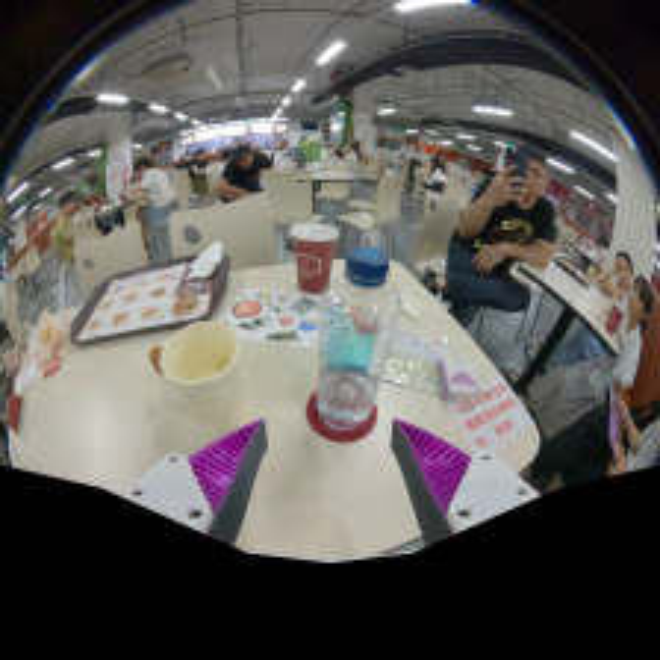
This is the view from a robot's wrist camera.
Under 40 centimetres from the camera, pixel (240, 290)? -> no
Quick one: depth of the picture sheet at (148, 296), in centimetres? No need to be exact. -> 47 centimetres
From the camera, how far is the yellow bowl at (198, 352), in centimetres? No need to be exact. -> 28 centimetres
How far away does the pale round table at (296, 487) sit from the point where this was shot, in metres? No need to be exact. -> 0.23 metres
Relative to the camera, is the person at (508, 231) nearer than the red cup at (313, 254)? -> no
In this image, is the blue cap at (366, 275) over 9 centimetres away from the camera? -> yes
